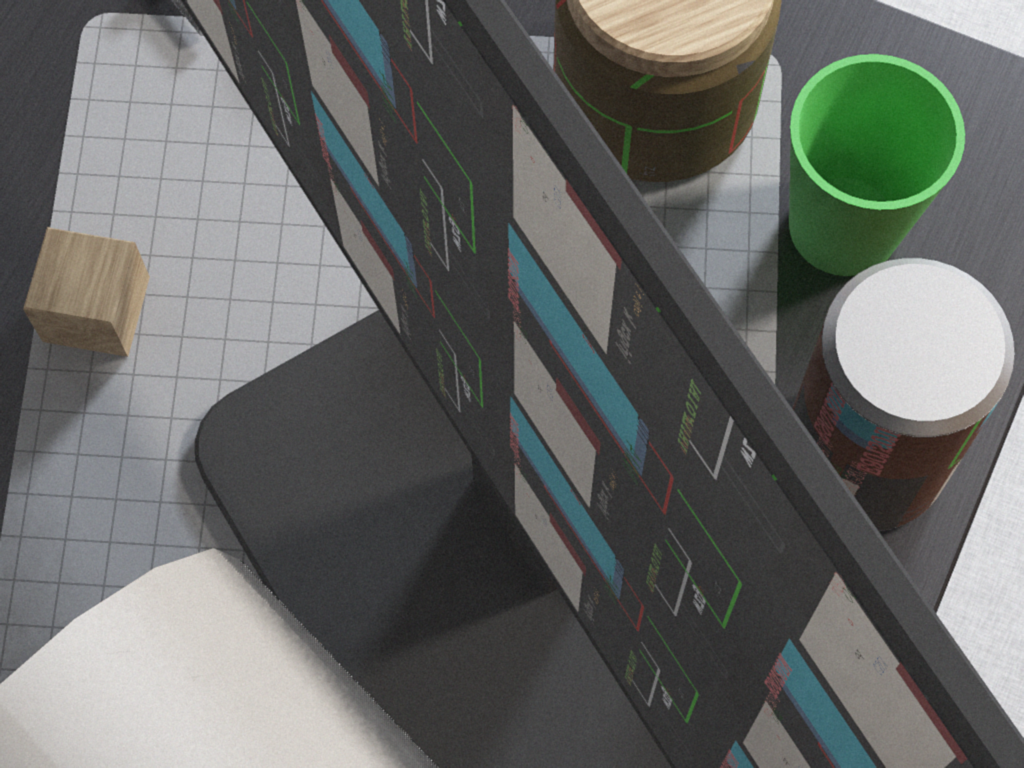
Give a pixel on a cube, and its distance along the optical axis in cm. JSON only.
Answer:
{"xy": [87, 291], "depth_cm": 79.9}

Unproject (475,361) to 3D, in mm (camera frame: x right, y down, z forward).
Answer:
(-11, -7, 604)

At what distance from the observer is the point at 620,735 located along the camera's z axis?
762mm

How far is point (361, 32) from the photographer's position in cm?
51.1

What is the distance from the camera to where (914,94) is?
78.8 centimetres

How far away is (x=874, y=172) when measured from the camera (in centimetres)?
84.1

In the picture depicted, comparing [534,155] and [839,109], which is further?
[839,109]

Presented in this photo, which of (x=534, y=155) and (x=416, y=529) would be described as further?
(x=416, y=529)

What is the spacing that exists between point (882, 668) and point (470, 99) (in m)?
0.153

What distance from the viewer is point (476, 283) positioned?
1.784 feet

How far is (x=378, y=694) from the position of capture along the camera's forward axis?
76.8 centimetres

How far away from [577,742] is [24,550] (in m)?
0.230

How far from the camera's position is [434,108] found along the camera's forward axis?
0.482 meters

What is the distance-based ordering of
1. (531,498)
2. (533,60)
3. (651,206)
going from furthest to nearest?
1. (651,206)
2. (531,498)
3. (533,60)

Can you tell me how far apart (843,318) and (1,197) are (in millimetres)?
366

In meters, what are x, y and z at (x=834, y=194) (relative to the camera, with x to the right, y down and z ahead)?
(0.120, -0.071, 0.760)

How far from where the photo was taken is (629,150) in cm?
82.6

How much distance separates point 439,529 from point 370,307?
0.103m
